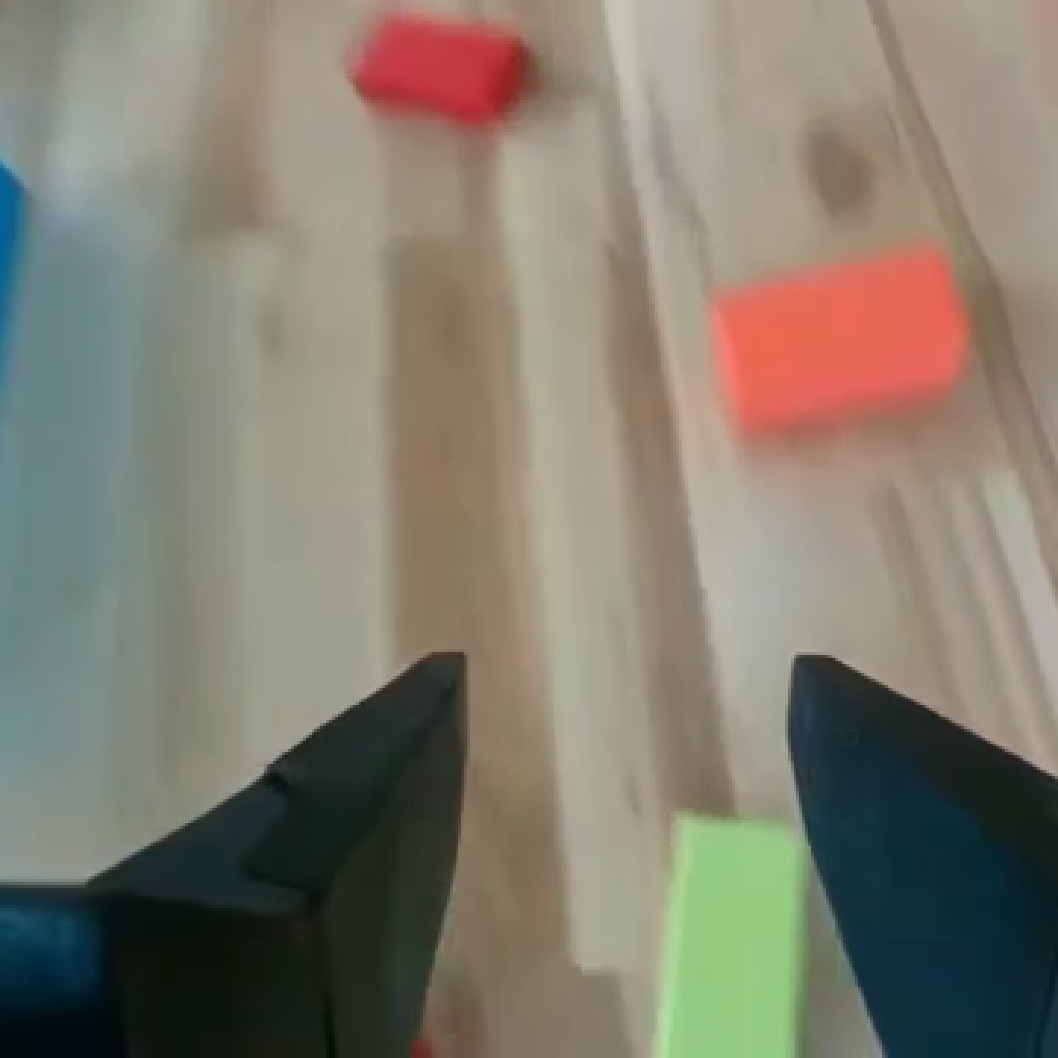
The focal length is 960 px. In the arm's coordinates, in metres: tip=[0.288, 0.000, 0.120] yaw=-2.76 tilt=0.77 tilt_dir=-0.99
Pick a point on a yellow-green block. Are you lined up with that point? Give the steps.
Yellow-green block: at (739, 880)
Going straight down, the gripper lands at: (706, 826)
Error right in the picture ≈ 0.007 m
Error up in the picture ≈ -0.012 m
Picture right, in the arm's axes = (cos(yaw), sin(yaw)) = (cos(-2.76), sin(-2.76)) = (-0.928, -0.372)
Picture up, in the arm's axes = (-sin(yaw), cos(yaw)) = (0.372, -0.928)
Move = error right × picture right + error up × picture up = 0.007 × (-0.928, -0.372) + (-0.012) × (0.372, -0.928) = (-0.011, 0.009) m
Goal = tip + move = (0.288, 0.000) + (-0.011, 0.009) = (0.277, 0.009) m
Length of the move = √((-0.011)² + 0.009²) = 0.014 m
Lined up (within 0.02 m)? 0.014 < 0.02, so yes
